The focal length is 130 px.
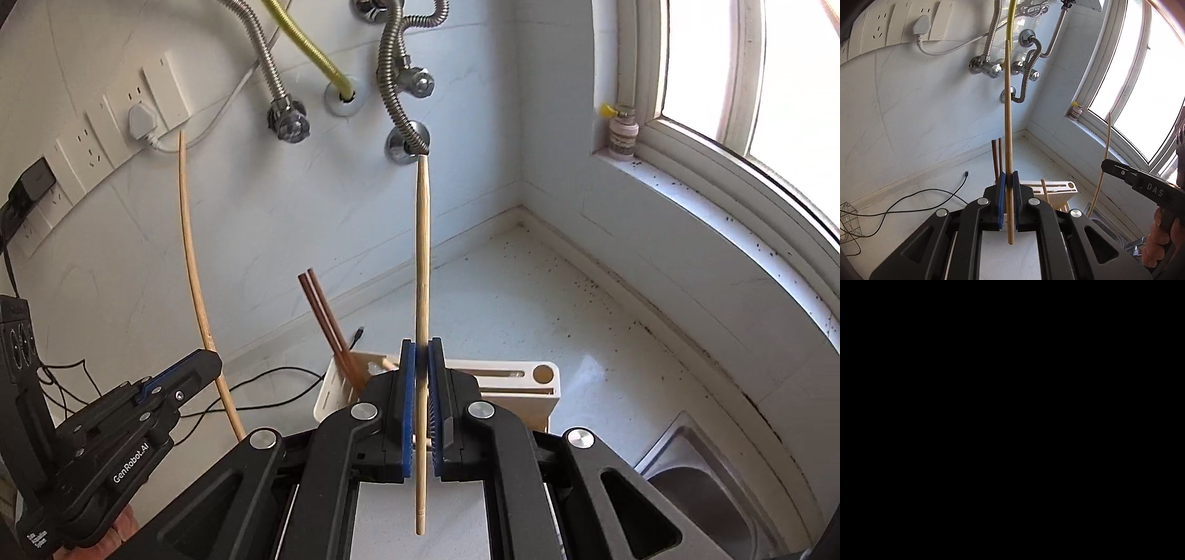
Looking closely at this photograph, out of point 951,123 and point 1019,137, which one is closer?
point 951,123

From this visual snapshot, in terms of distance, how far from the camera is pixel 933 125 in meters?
0.294

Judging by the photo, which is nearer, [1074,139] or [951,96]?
[951,96]

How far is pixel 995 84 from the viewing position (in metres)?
0.356

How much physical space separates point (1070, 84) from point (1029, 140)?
1.156 ft

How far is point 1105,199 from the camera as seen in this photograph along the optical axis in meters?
0.473

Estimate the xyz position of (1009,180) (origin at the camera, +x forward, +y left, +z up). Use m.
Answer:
(0.118, 0.001, -0.033)

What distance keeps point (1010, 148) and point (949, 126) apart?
0.904ft

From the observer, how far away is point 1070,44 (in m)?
0.382

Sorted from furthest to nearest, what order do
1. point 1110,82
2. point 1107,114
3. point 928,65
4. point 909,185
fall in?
point 1107,114
point 1110,82
point 909,185
point 928,65

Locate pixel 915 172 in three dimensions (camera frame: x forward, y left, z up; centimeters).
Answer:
(32.6, 29.6, -8.6)

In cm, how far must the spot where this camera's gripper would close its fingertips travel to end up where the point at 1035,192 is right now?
16.1

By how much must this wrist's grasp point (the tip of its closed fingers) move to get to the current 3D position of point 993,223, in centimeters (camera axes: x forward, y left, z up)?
(-6.7, 0.9, -0.9)

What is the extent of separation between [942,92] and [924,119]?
78 millimetres

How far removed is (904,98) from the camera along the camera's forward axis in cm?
19.2

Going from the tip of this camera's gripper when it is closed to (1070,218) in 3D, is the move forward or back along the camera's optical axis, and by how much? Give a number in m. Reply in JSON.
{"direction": "back", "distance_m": 0.070}

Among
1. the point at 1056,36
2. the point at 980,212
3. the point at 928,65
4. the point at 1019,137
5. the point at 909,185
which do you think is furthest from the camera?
the point at 1019,137

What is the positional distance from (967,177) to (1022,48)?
45.2 cm

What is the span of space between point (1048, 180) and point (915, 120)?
1.668ft

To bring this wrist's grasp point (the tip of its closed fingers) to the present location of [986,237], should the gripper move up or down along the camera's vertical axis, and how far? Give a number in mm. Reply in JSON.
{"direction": "down", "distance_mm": 223}

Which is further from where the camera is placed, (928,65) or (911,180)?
(911,180)

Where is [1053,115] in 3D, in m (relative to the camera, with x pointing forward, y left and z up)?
(0.563, -0.191, 0.132)

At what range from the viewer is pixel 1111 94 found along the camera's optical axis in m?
0.428

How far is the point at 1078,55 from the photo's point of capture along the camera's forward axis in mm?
386

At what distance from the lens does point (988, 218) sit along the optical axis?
67mm

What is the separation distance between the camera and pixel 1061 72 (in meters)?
0.464

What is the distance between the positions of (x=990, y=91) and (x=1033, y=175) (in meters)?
0.351
